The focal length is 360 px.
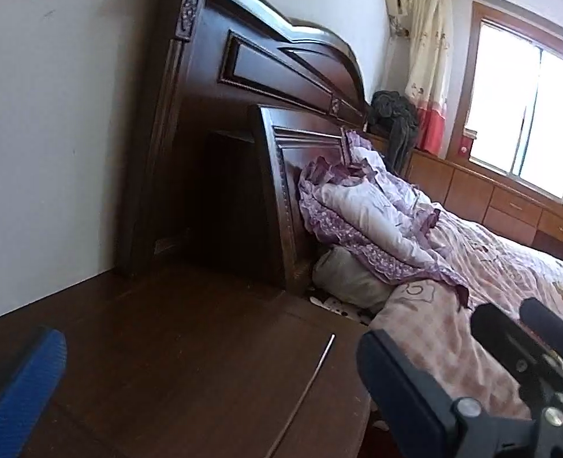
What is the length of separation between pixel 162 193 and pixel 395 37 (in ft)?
10.519

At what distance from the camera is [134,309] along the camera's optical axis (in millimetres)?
427

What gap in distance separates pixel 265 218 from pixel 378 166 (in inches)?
47.08

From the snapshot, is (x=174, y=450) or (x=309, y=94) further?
(x=309, y=94)

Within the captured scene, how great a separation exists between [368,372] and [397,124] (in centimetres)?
285.7

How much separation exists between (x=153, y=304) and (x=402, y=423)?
42.2 cm

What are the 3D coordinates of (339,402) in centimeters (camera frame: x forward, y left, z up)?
(37.6, -7.5, -20.0)

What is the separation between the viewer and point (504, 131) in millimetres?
2837

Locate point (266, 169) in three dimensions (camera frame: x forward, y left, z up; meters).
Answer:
(0.570, 0.023, 0.097)

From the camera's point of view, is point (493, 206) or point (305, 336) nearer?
point (305, 336)

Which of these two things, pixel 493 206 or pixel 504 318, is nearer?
pixel 504 318

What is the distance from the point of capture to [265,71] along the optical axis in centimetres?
68.0

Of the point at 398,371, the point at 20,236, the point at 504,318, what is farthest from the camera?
the point at 20,236

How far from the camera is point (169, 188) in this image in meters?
0.530

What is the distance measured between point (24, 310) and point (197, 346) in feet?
0.742

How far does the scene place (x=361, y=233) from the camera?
73.6 centimetres

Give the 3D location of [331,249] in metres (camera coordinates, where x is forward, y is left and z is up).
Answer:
(0.723, -0.104, -0.042)

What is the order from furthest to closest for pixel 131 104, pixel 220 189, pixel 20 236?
pixel 220 189 > pixel 131 104 > pixel 20 236

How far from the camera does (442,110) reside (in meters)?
2.734

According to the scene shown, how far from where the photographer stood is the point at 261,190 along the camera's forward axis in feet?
1.901

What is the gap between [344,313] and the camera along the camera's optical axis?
0.709 m

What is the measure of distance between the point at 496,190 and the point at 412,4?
1.775 metres

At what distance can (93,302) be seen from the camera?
0.412 m
